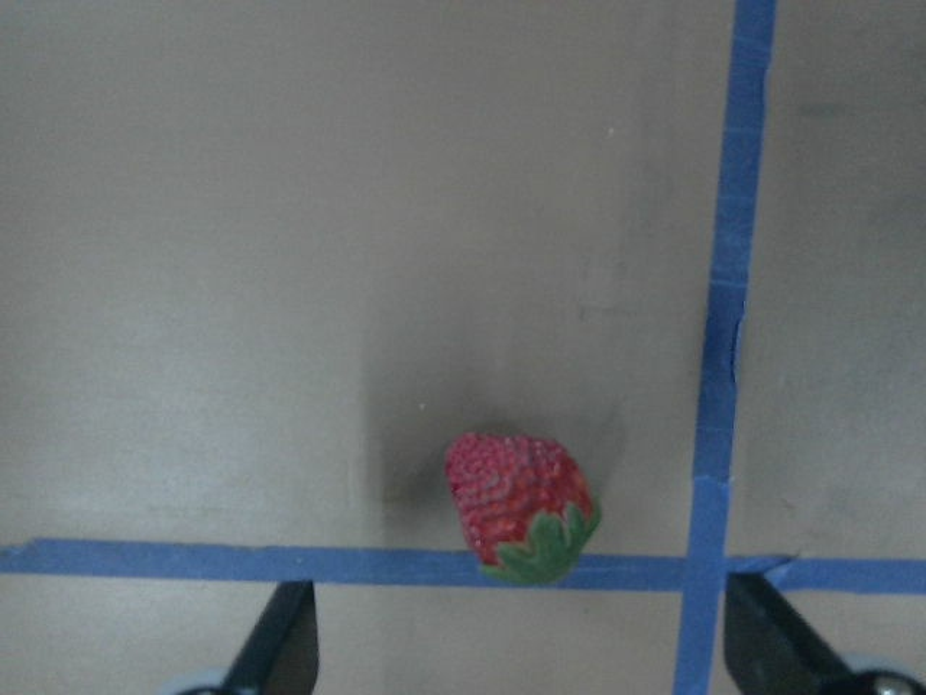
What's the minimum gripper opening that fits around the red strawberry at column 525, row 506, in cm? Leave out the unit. 2.9
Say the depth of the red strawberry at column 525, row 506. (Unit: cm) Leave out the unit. 14.5
